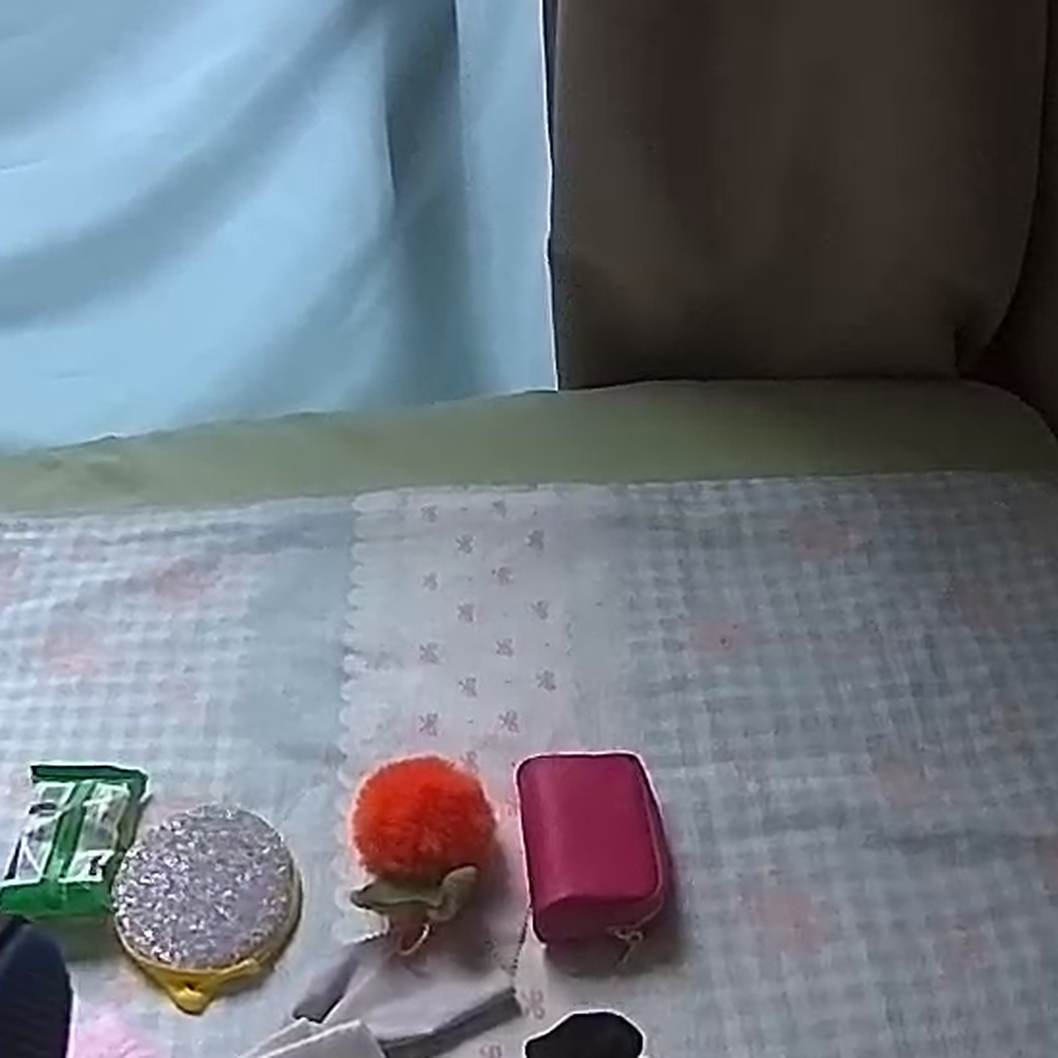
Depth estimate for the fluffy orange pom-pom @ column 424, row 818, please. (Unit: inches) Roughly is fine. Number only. 23
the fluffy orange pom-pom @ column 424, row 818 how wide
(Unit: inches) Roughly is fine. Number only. 3
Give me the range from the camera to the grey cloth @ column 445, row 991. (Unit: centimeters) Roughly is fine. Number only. 56
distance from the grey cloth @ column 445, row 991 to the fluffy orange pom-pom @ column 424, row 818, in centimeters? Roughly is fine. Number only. 9
